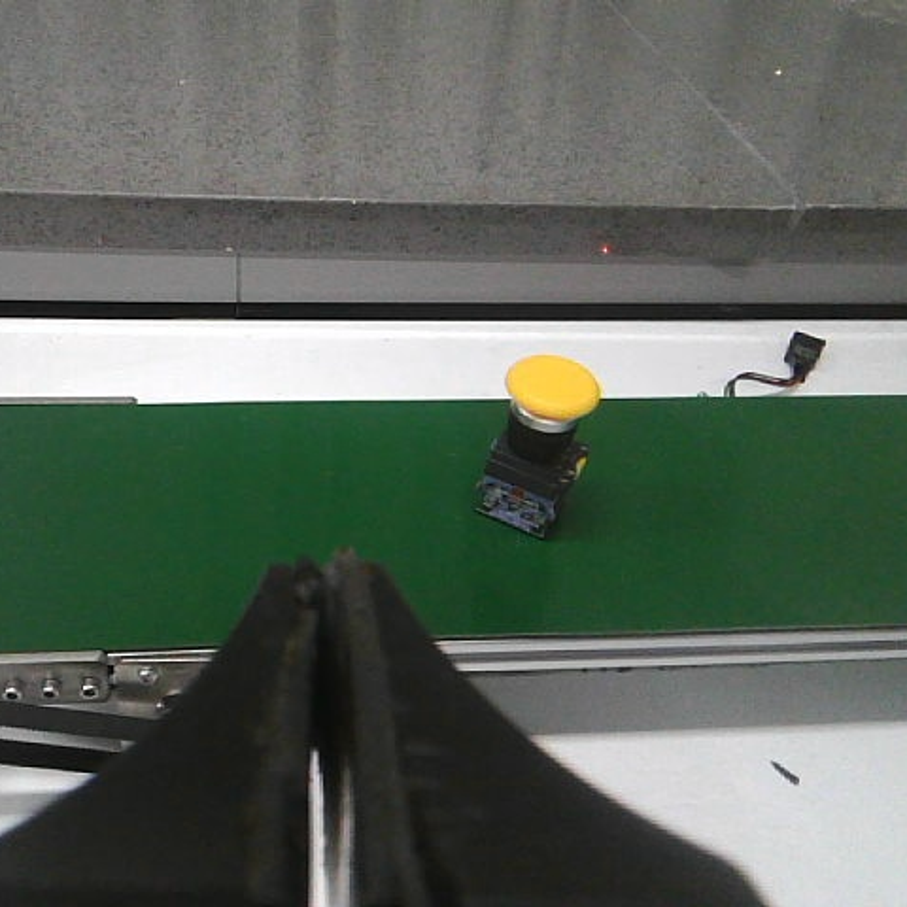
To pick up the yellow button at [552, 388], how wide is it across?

39 millimetres.

